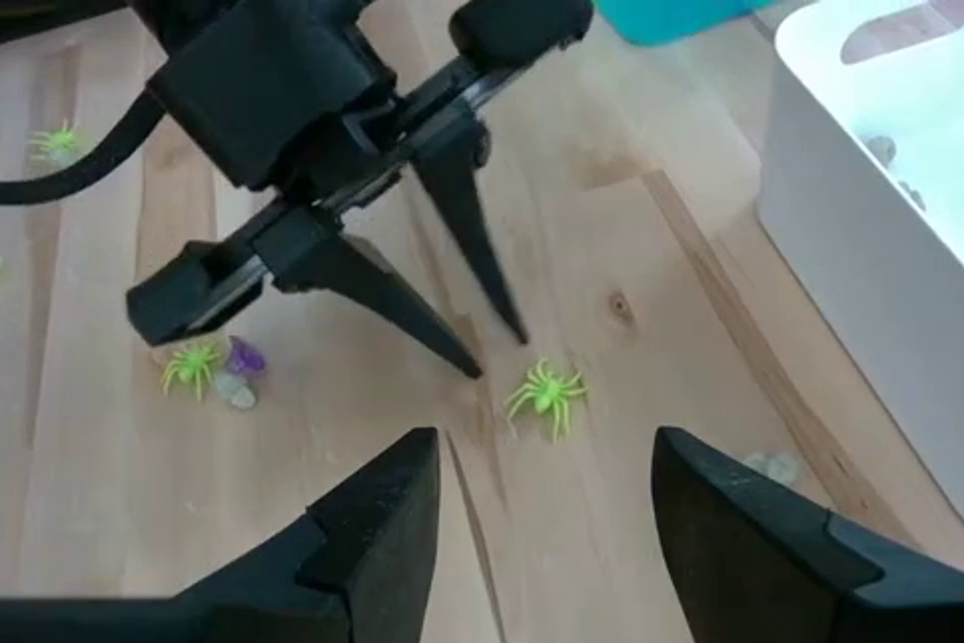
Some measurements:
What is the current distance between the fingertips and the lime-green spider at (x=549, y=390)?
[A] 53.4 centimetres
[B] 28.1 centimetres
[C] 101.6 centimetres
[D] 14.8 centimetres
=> [D]
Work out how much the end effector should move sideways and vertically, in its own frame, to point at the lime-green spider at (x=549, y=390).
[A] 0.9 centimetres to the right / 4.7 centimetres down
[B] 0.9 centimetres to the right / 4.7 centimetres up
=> [A]
